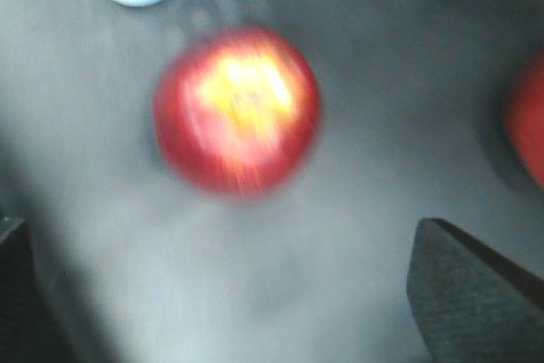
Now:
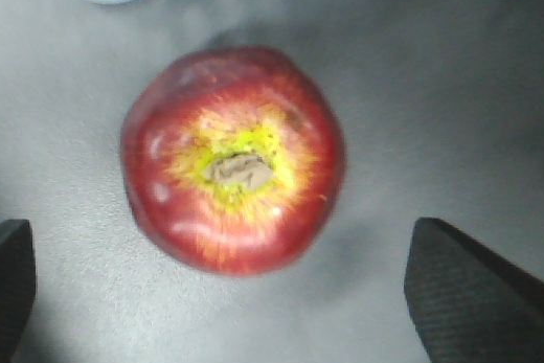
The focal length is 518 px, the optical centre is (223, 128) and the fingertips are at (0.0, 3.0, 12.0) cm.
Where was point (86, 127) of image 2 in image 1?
[118, 106]
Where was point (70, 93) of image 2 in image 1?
[104, 79]
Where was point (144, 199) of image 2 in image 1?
[182, 128]
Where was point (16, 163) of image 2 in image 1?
[61, 137]
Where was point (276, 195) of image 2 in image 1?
[278, 118]
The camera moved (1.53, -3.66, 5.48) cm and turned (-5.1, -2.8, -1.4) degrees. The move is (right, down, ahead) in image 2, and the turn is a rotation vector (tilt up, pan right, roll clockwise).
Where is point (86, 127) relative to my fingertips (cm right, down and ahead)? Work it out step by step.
Same point in image 1: (118, 106)
Lens distortion: small
Without the rotation = (118, 106) rotated by (5.1, 2.8, 1.4) degrees = (145, 58)
Parallax in y = 58 - 127 = -69 px
Pixels from centre = 58 - 128 = -70 px
Depth = (focal length * move down - pixels from centre * move ahead) / parallax = (518 * (-3.66) - (-70) * 5.48) / (-69) = (-1895.88 - (-383.6)) / (-69) = -1512.28 / (-69) = 21.9 cm
Right of the camera = (x - centre x) * depth / focal length = (86 - 223) * 21.9 / 518 = -5.8 cm
Down from the camera = (y - centre y) * depth / focal length = (127 - 128) * 21.9 / 518 = 0.0 cm
Offset = (right, down, depth) - fingertips = (-5.8, 0.0, 21.9) - (0.0, 3.0, 12.0) = (-5.8, -3.0, 9.9) cm
Between the fingers? no
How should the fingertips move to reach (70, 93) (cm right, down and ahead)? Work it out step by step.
Same point in image 1: (104, 79)
Lens distortion: small
Without the rotation = (104, 79) rotated by (5.1, 2.8, 1.4) degrees = (131, 30)
Parallax in y = 30 - 93 = -63 px
Pixels from centre = 30 - 128 = -98 px
Depth = (focal length * move down - pixels from centre * move ahead) / parallax = (518 * (-3.66) - (-98) * 5.48) / (-63) = (-1895.88 - (-537.04)) / (-63) = -1358.84 / (-63) = 21.6 cm
Right of the camera = (x - centre x) * depth / focal length = (70 - 223) * 21.6 / 518 = -6.4 cm
Down from the camera = (y - centre y) * depth / focal length = (93 - 128) * 21.6 / 518 = -1.5 cm
Offset = (right, down, depth) - fingertips = (-6.4, -1.5, 21.6) - (0.0, 3.0, 12.0) = (-6.4, -4.5, 9.6) cm
Between the fingers? no
